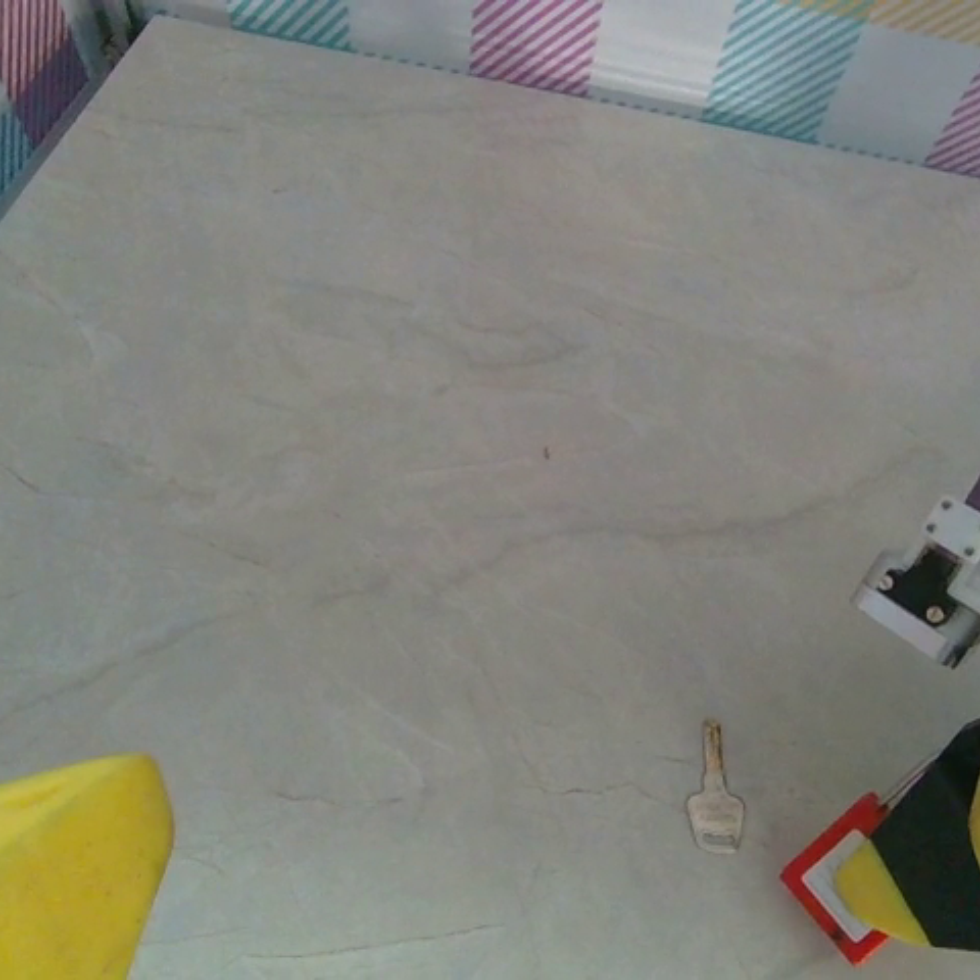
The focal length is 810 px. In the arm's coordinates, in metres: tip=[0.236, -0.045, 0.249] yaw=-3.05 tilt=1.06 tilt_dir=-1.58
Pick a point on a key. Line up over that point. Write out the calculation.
Key: at (717, 805)
Where the gripper would land: (457, 954)
Offset right in the image ≈ 0.101 m
Offset up in the image ≈ 0.053 m
Image right, in the arm's axes = (cos(yaw), sin(yaw)) = (cos(-3.05), sin(-3.05)) = (-0.996, -0.091)
Image up, in the arm's axes = (-sin(yaw), cos(yaw)) = (0.091, -0.996)
Move = offset right · image right + offset up · image up = 0.101 · (-0.996, -0.091) + 0.053 · (0.091, -0.996) = (-0.096, -0.062) m
Target = tip + move = (0.236, -0.045) + (-0.096, -0.062) = (0.140, -0.107) m
Distance to move = √((-0.096)² + (-0.062)²) = 0.114 m
Lined up before the move (within 0.02 m)? 0.114 ≥ 0.02, so no
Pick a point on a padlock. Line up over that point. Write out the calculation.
Padlock: at (829, 903)
Where the gripper would land: (457, 954)
Offset right in the image ≈ 0.133 m
Offset up in the image ≈ 0.014 m
Image right, in the arm's axes = (cos(yaw), sin(yaw)) = (cos(-3.05), sin(-3.05)) = (-0.996, -0.091)
Image up, in the arm's axes = (-sin(yaw), cos(yaw)) = (0.091, -0.996)
Move = offset right · image right + offset up · image up = 0.133 · (-0.996, -0.091) + 0.014 · (0.091, -0.996) = (-0.131, -0.026) m
Target = tip + move = (0.236, -0.045) + (-0.131, -0.026) = (0.105, -0.071) m
Distance to move = √((-0.131)² + (-0.026)²) = 0.134 m
Lined up before the move (within 0.02 m)? 0.134 ≥ 0.02, so no
